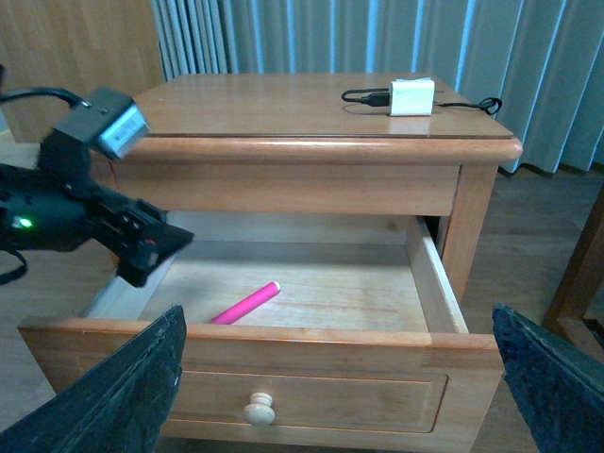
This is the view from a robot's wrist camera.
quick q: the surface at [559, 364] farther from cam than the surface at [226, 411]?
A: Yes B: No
B
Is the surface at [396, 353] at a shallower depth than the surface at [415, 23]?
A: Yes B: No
A
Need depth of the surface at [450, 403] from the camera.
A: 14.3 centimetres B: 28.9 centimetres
B
